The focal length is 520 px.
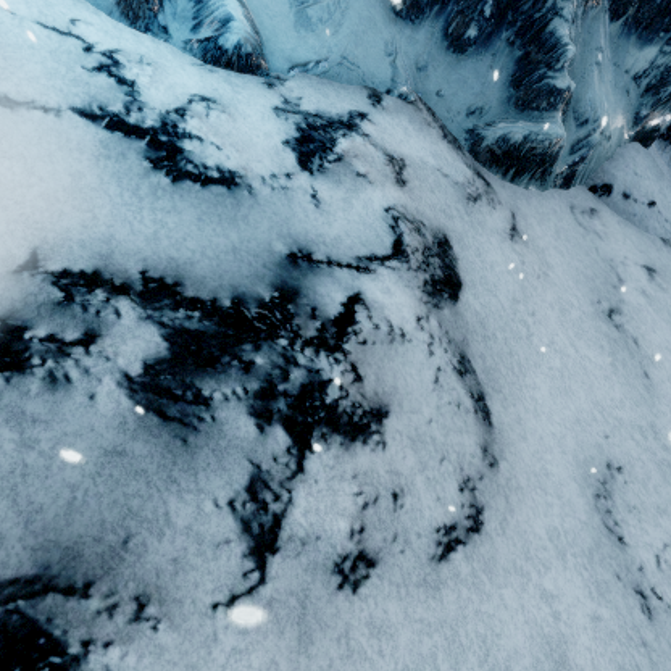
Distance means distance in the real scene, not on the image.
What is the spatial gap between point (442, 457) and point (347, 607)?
4.41 ft

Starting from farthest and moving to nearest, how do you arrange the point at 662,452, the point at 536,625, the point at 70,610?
the point at 662,452 > the point at 536,625 > the point at 70,610

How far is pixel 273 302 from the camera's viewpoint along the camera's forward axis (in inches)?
156

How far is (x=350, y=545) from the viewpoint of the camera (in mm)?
3320

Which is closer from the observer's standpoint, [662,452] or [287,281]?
[287,281]

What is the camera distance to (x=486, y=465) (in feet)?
14.1

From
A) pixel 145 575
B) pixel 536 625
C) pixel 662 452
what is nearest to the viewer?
pixel 145 575

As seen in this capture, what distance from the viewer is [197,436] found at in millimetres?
3244

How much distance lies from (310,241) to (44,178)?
210 centimetres

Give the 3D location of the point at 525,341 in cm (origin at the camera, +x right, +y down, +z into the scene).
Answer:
(206, 5, 555)

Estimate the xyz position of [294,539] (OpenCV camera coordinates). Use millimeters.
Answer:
(-241, 1208, 3181)

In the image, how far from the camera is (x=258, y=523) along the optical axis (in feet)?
10.3

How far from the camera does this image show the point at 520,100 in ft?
23.0

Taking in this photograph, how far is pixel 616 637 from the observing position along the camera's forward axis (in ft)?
13.8

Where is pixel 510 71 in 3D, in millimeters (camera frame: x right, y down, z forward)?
(2497, -3766, 7048)

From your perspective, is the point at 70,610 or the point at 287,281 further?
the point at 287,281

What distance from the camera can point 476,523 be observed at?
398 centimetres

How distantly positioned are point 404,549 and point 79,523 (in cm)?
198

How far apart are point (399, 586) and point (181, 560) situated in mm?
1394

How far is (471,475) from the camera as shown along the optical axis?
4.16 metres

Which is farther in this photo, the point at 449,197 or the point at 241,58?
the point at 449,197

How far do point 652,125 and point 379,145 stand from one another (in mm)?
6191

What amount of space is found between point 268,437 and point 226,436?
27 centimetres
